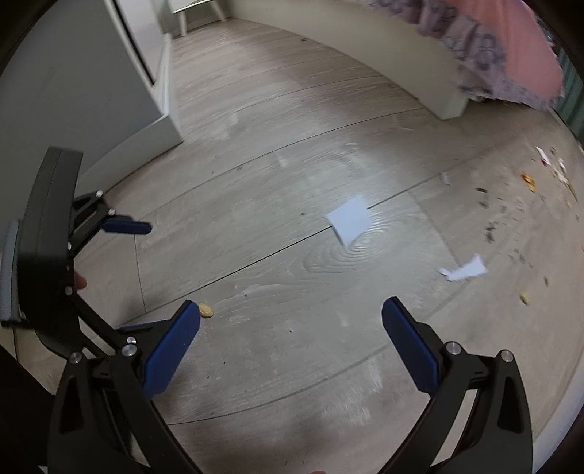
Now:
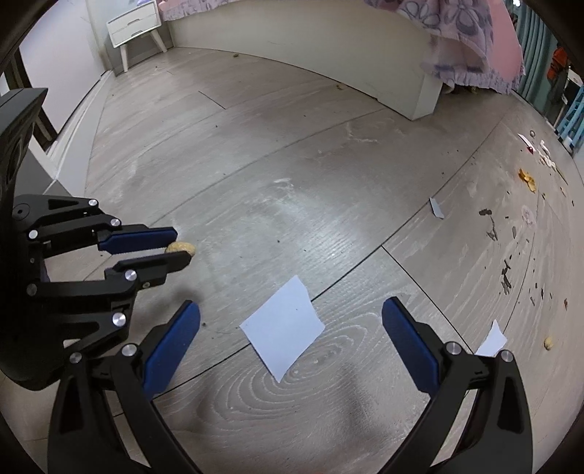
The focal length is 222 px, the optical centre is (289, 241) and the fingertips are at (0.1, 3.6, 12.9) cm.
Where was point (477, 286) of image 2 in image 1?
[466, 229]
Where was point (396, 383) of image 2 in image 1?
[410, 266]
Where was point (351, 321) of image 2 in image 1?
[388, 223]
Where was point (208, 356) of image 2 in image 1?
[304, 231]
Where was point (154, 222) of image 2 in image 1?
[263, 155]
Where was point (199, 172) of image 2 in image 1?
[294, 129]
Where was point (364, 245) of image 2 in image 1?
[397, 187]
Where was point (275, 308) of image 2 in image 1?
[346, 209]
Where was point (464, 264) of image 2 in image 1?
[458, 213]
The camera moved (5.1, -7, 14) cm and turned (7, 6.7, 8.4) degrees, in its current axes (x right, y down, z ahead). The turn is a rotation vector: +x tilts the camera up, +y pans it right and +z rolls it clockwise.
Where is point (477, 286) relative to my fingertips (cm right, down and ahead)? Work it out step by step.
Match in image 1: (466, 229)
Lens distortion: too large to triangulate
Depth by eye ≈ 16.4 cm
Right of the camera ≈ 19.2 cm
Down from the camera ≈ 4.6 cm
From the fingertips = (right, down, depth) − fingertips = (19.2, 4.6, 16.4) − (0.1, 3.6, 12.9) = (19.1, 1.0, 3.5) cm
Would the fingertips close on that exact spot? no
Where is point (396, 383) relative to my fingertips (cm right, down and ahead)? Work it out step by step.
Match in image 1: (410, 266)
Lens distortion: too large to triangulate
Depth by eye ≈ 13.5 cm
Right of the camera ≈ 8.5 cm
Down from the camera ≈ 11.4 cm
From the fingertips = (right, down, depth) − fingertips = (8.5, 11.4, 13.5) − (0.1, 3.6, 12.9) = (8.4, 7.8, 0.6) cm
Would the fingertips close on that exact spot? no
